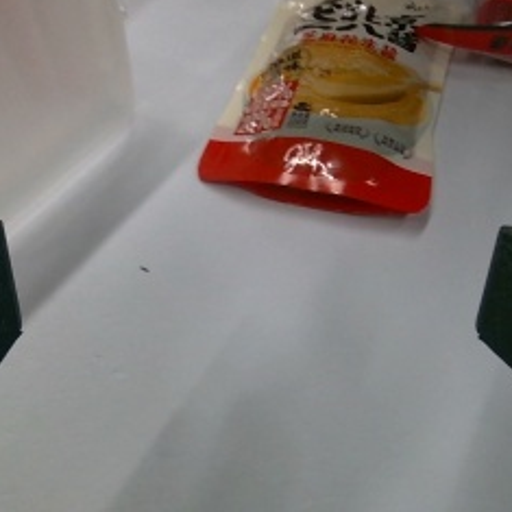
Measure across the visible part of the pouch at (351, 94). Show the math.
Real size ~ 8.9 cm
Edge pixels: (244, 77), (437, 109)
Size in pixels = sqrt((437 - 244)**2 + (109 - 77)**2) = 196 px
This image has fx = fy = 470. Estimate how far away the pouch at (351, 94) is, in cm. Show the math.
Depth = focal length * real size / size in pixels = 470 * 8.9 / 196 = 21.3 cm
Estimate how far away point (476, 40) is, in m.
0.215
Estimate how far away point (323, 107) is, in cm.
19.3
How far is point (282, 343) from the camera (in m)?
0.157
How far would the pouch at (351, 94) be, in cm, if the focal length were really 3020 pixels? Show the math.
Depth = focal length * real size / size in pixels = 3020 * 8.9 / 196 = 137.1 cm
